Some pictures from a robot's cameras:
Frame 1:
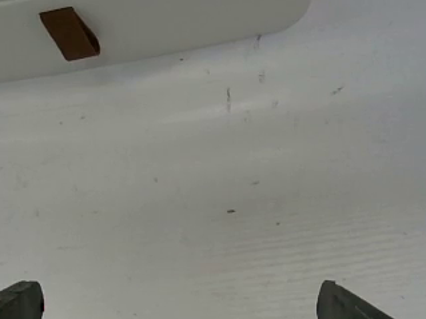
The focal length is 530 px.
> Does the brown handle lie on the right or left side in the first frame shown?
Left
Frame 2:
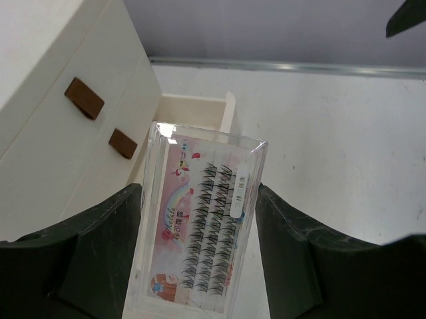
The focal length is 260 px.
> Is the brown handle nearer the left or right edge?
Left
